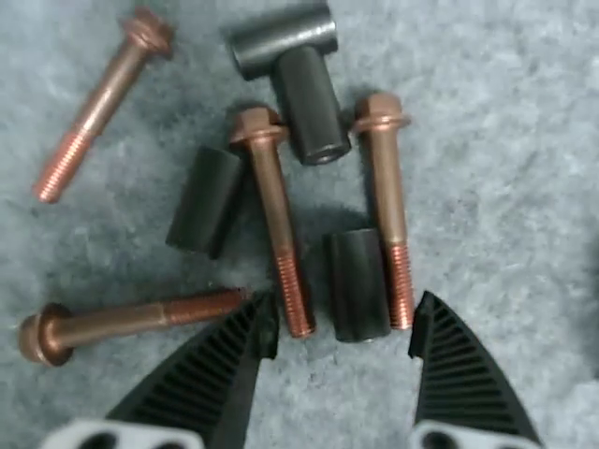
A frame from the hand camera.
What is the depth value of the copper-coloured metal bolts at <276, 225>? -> 0.136 meters
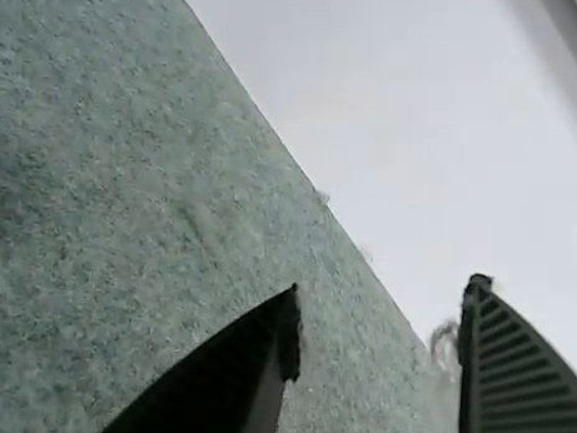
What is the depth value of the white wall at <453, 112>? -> 0.423 meters
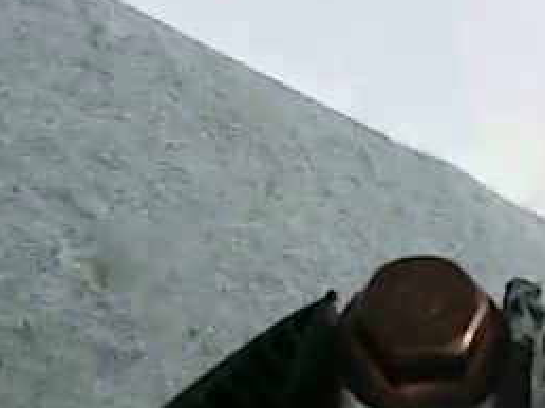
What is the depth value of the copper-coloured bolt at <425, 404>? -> 0.113 meters
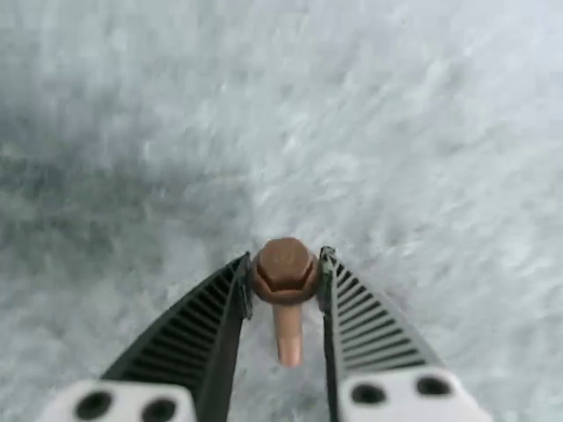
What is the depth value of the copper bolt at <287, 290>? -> 0.116 meters
